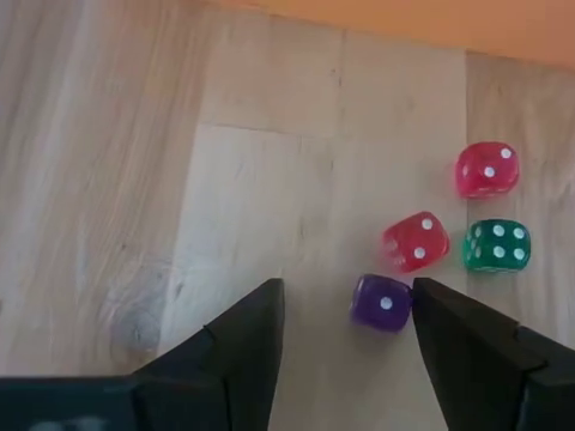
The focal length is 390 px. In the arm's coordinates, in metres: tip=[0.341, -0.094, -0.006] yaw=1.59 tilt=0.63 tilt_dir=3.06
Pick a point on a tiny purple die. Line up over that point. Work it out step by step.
Tiny purple die: pixel (381, 303)
Spot straight below the gripper: (353, 287)
Error right in the image ≈ 0.007 m
Error up in the image ≈ -0.005 m
Image right, in the arm's axes = (cos(yaw), sin(yaw)) = (cos(1.59), sin(1.59)) = (-0.019, 1.000)
Image up, in the arm's axes = (-sin(yaw), cos(yaw)) = (-1.000, -0.019)
Move = error right × image right + error up × image up = 0.007 × (-0.019, 1.000) + (-0.005) × (-1.000, -0.019) = (0.005, 0.007) m
Goal = tip + move = (0.341, -0.094) + (0.005, 0.007) = (0.346, -0.087) m
Distance to move = √(0.005² + 0.007²) = 0.009 m
Lined up to begin with (within 0.02 m)? 0.009 < 0.02, so yes
